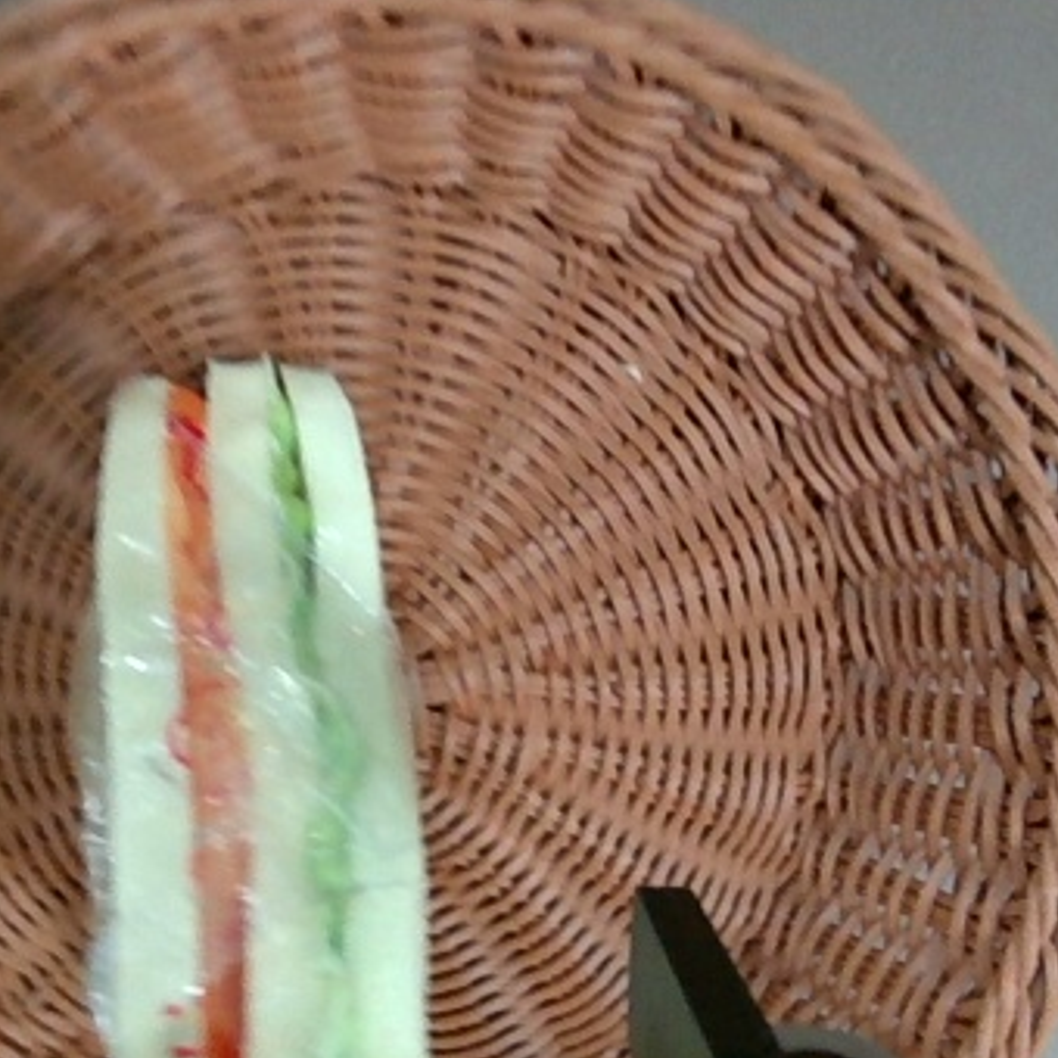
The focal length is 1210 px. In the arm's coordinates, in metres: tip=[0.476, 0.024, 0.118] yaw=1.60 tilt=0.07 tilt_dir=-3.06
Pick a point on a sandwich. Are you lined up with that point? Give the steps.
Sandwich: pixel (241, 810)
Going straight down, the gripper lands at: (295, 851)
Error right in the picture ~ -0.009 m
Error up in the picture ~ 0.004 m
Picture right, in the arm's axes = (cos(yaw), sin(yaw)) = (cos(1.60), sin(1.60)) = (-0.029, 1.000)
Picture up, in the arm's axes = (-sin(yaw), cos(yaw)) = (-1.000, -0.029)
Move = error right * picture right + error up * picture up = -0.009 * (-0.029, 1.000) + 0.004 * (-1.000, -0.029) = (-0.004, -0.009) m
New position = tip + move = (0.476, 0.024) + (-0.004, -0.009) = (0.472, 0.015) m
Length of the move = sqrt((-0.004)**2 + (-0.009)**2) = 0.010 m
Lined up (within 0.02 m)? 0.010 < 0.02, so yes
